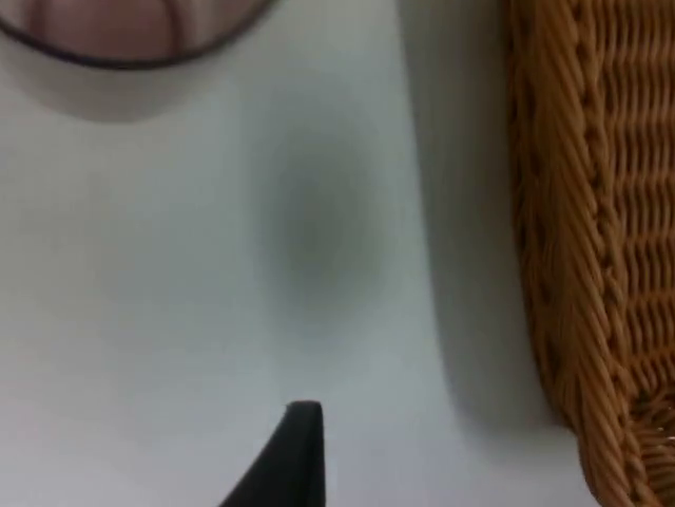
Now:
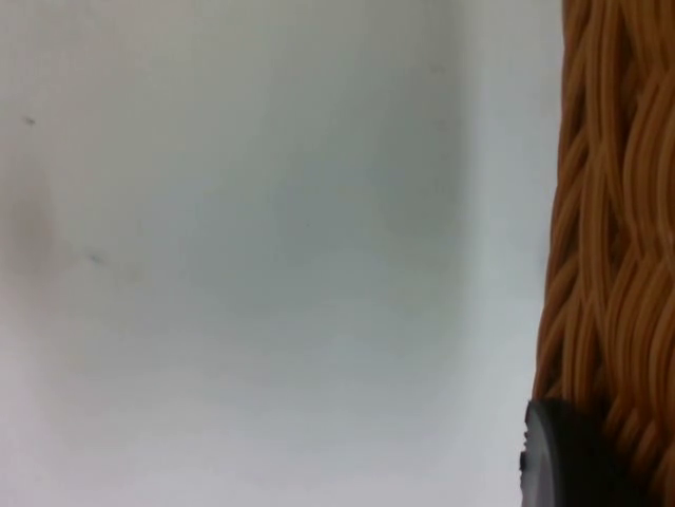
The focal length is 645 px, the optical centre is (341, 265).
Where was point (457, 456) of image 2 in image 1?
out of view
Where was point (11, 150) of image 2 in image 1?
out of view
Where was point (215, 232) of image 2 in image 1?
out of view
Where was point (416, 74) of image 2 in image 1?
out of view
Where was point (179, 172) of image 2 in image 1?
out of view
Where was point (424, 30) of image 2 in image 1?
out of view
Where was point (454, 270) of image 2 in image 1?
out of view
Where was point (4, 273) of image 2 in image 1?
out of view
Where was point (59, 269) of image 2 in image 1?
out of view
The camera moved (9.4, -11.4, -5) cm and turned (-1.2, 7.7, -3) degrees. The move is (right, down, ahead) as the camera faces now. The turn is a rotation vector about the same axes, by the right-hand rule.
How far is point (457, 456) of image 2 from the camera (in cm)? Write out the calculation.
Match in image 1: out of view, so can't triangulate
Depth by eye ≈ 36.9 cm
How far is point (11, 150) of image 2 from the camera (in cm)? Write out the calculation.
Match in image 1: out of view, so can't triangulate
Depth by eye ≈ 25.5 cm
